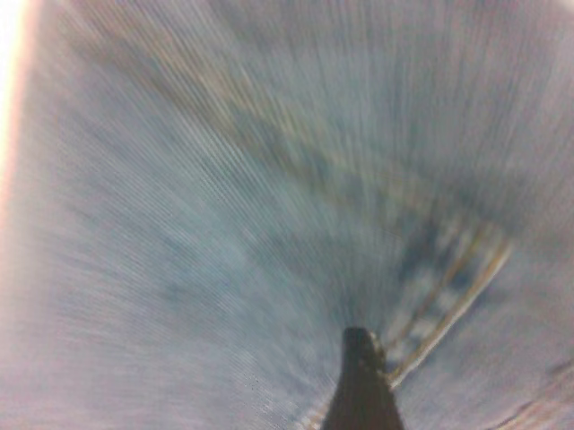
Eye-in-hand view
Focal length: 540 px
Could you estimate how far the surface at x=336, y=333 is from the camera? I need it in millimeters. 161 mm.
